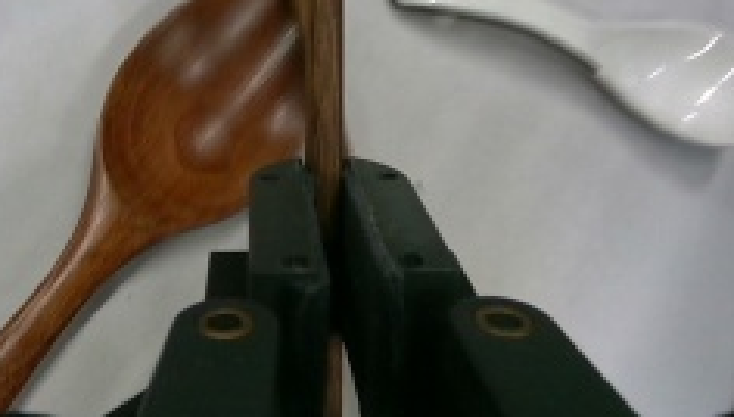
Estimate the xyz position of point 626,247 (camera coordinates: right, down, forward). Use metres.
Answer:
(0.076, 0.011, 0.216)

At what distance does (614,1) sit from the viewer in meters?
0.241

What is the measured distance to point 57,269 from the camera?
0.120 m

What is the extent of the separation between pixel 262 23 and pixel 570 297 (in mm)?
116

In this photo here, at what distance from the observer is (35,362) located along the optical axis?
0.120 meters

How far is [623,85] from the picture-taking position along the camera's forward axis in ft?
0.715

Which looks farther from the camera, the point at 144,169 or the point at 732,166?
the point at 732,166

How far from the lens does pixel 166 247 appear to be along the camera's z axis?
14.1cm

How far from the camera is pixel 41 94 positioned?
0.438 feet

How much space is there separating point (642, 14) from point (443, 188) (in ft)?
0.380

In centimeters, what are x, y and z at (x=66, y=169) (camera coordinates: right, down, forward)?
(-6.3, -0.8, 13.3)

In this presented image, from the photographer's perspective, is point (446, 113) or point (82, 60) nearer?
point (82, 60)

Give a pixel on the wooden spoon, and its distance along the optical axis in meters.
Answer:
[191, 113], 0.133 meters

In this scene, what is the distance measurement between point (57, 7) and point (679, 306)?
0.196 m

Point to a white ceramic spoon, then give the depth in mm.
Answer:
(604, 60), 214 mm

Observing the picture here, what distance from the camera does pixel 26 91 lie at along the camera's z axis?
13.2 cm

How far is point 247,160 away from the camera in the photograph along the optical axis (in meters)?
0.140

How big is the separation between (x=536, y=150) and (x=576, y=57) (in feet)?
0.103

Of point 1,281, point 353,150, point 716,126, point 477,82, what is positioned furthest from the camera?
point 716,126
